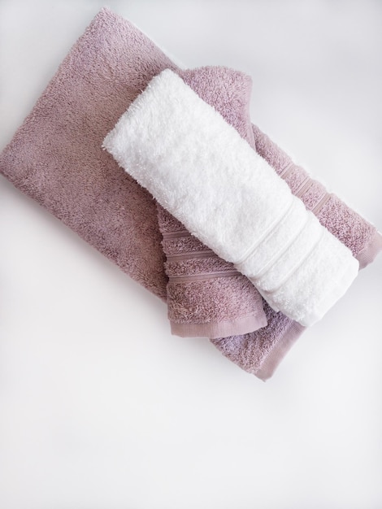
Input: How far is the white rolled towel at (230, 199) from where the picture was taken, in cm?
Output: 88.2 centimeters.
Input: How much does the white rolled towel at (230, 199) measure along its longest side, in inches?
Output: 14.6 inches.
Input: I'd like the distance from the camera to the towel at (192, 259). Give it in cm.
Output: 92.4 centimeters.
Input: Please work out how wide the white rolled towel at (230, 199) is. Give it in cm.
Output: 13.4 centimeters.
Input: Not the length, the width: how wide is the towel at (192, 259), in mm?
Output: 142 millimeters.
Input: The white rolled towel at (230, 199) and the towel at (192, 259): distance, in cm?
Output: 10.3 centimeters.
